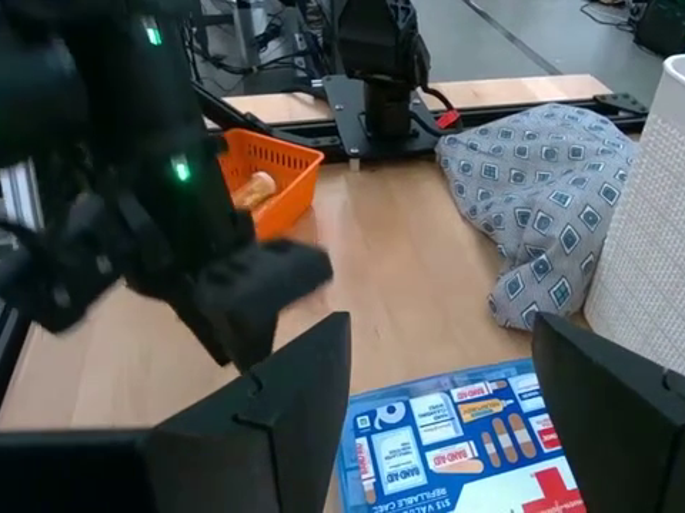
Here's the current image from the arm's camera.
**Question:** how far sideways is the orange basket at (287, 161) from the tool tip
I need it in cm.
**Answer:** 13.4 cm to the left.

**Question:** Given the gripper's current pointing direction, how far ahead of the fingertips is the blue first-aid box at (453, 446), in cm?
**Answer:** 12.4 cm ahead.

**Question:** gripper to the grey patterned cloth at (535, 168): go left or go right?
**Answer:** For the grey patterned cloth at (535, 168), it's right.

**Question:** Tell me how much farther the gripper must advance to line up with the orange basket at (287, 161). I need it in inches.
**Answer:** Roughly 15.5 in ahead of the tips.

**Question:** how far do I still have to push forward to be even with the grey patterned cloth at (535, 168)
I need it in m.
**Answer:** The grey patterned cloth at (535, 168) is 0.375 m ahead.

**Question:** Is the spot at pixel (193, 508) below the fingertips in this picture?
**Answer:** Yes.

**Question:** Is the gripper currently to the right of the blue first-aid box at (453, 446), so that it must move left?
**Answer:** no

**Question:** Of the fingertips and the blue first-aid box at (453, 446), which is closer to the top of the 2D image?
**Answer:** The fingertips are closer to the top edge than the blue first-aid box at (453, 446).

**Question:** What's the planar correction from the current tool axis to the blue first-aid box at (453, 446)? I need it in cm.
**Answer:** Aligning the claw with the blue first-aid box at (453, 446) in gripper coordinates takes 1.8 cm to the right and 15.0 cm down.

